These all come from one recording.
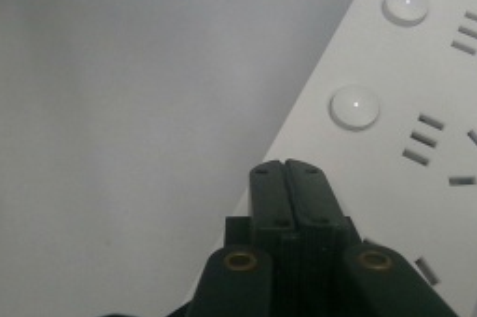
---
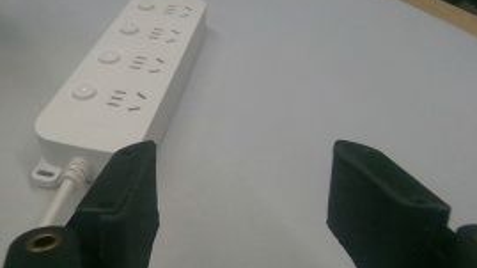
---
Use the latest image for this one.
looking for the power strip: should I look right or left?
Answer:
left
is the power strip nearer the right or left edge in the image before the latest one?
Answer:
right
